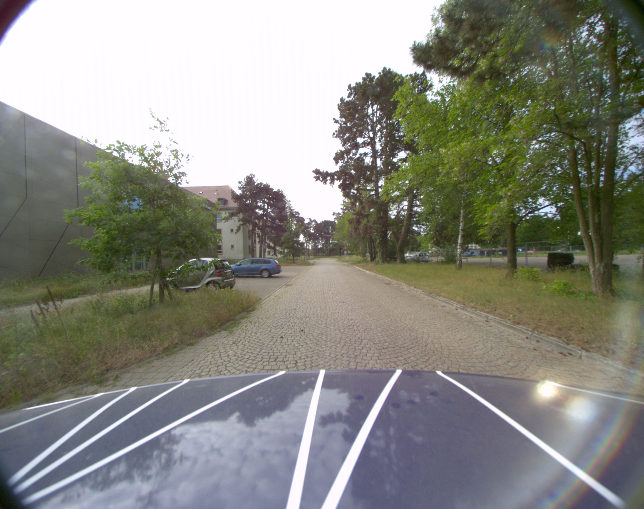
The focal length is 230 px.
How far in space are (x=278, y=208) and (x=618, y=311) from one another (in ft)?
151

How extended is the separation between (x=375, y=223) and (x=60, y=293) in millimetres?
19450

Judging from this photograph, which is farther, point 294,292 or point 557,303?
point 294,292

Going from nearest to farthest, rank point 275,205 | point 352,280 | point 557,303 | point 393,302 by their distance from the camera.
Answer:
point 557,303, point 393,302, point 352,280, point 275,205

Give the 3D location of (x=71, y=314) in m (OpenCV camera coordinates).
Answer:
(-6.70, 1.51, 6.02)

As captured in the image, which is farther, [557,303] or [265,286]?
[265,286]

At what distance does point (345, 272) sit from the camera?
2043 cm

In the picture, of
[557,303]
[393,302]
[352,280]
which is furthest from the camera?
[352,280]

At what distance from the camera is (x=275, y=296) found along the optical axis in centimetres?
1000

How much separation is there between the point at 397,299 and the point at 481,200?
209 inches

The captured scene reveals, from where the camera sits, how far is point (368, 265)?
25.1 meters

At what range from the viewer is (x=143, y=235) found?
233 inches

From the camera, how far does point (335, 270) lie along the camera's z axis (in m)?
23.0

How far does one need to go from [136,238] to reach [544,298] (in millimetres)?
10908

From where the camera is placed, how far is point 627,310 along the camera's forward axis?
458 cm

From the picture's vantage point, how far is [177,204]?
21.9ft

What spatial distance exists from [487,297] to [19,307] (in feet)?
47.7

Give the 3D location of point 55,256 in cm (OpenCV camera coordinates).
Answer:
(-1717, -1, 1450)

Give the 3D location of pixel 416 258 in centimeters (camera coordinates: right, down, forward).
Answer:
(1073, 18, 2594)

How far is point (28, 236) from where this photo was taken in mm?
13210

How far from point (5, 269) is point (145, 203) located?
13212 millimetres

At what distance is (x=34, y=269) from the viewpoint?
1342cm

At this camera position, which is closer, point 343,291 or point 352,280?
point 343,291
